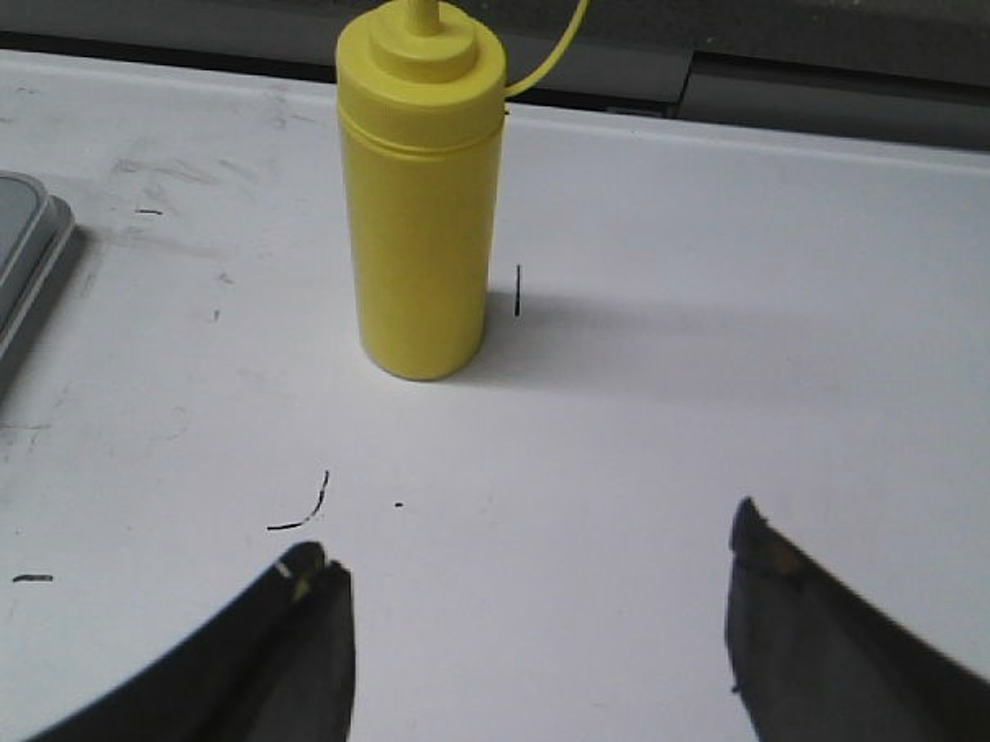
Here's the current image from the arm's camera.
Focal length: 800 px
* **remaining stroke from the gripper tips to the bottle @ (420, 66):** 190 mm.
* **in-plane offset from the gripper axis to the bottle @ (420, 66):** 37 mm to the left, then 72 mm up.
